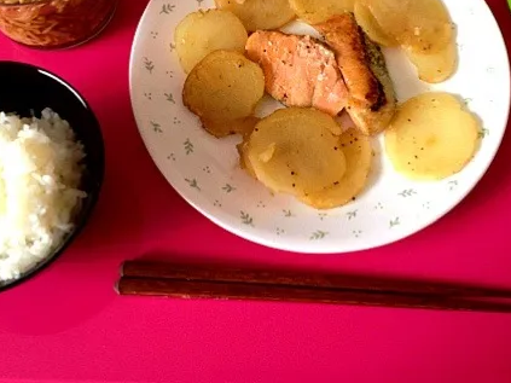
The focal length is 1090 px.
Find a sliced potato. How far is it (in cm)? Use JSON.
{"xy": [431, 137], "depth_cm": 55.6}
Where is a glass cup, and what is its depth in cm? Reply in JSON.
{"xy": [58, 7], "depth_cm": 55.6}
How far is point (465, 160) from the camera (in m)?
0.547
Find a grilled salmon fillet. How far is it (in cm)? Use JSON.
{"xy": [360, 74], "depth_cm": 55.8}
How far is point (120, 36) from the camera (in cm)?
60.7
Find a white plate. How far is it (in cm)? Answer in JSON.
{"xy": [220, 160], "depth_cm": 56.1}
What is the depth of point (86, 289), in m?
0.541
